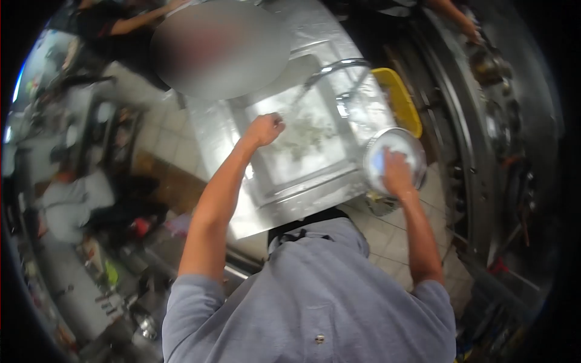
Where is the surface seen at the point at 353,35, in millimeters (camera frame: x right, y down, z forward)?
(512, -1116, 1039)

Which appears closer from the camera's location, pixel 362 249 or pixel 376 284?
pixel 376 284

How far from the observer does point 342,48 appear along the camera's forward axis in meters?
0.519

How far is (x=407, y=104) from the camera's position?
0.765 meters

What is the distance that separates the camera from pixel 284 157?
86.1 centimetres

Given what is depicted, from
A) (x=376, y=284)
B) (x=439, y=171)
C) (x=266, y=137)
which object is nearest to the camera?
(x=376, y=284)

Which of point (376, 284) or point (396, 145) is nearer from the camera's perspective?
point (376, 284)

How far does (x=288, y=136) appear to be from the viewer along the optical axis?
83.7 centimetres

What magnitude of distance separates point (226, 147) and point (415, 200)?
60.0cm

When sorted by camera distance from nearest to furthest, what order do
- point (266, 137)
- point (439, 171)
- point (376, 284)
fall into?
1. point (376, 284)
2. point (266, 137)
3. point (439, 171)

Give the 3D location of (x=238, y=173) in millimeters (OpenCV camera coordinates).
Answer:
(-106, -16, 397)

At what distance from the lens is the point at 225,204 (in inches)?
13.84

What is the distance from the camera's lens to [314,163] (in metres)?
0.833

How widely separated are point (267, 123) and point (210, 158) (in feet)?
0.891

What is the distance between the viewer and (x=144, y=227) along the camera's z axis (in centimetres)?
136.2

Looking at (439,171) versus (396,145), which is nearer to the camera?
(396,145)

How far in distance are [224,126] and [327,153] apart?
0.464 meters

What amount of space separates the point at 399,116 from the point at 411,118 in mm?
89

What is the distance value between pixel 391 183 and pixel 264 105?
0.647 meters

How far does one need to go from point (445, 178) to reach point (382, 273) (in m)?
1.470

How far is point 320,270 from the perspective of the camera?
319mm

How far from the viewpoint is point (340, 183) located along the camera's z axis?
588mm

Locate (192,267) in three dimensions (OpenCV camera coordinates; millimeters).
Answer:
(-151, 139, 248)
